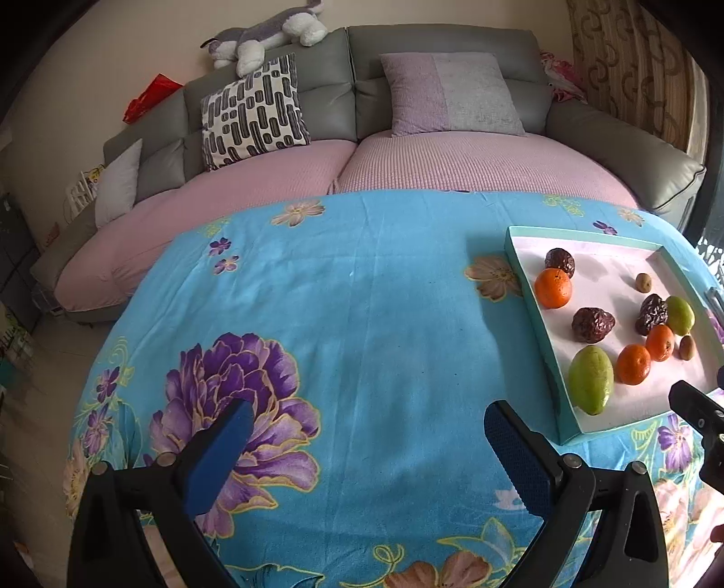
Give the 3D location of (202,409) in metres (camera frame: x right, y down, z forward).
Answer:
(-0.146, 0.080, 0.206)

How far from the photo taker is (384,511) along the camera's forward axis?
14.4cm

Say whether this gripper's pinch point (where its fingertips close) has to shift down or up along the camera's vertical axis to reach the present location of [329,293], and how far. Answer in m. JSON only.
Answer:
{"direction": "up", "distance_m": 0.061}

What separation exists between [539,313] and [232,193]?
0.648 meters

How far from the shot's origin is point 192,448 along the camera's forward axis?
0.067m

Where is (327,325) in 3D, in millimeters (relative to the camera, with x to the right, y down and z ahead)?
(-36, 6, 252)

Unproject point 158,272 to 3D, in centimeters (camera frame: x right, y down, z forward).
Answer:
(-34.9, -7.9, 36.5)

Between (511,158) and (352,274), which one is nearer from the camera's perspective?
(352,274)

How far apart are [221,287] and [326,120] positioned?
2.611ft

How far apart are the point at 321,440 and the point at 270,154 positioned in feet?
2.725

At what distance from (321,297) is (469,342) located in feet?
0.494

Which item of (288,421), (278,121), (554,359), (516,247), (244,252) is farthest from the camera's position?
(278,121)

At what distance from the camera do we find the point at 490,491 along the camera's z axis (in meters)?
0.140

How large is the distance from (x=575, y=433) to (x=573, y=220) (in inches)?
13.03

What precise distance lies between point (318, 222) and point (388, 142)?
0.435 meters

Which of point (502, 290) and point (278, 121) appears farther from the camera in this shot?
point (278, 121)

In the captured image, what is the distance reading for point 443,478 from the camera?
0.501 ft

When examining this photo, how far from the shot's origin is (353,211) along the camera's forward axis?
378 mm

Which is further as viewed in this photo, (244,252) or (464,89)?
(464,89)

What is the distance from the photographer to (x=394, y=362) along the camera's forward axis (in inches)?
8.54

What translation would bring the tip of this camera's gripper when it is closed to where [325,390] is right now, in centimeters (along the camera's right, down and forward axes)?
(-3.2, 2.0, 7.7)

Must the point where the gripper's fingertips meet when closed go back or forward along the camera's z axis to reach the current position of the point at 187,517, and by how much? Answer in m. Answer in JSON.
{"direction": "back", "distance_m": 0.089}

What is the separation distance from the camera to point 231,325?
0.878 ft

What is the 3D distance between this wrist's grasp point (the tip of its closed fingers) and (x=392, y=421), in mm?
68

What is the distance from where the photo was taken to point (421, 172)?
1.508 feet

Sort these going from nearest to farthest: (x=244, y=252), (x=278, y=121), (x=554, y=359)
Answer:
(x=554, y=359)
(x=244, y=252)
(x=278, y=121)

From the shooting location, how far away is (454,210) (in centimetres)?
34.9
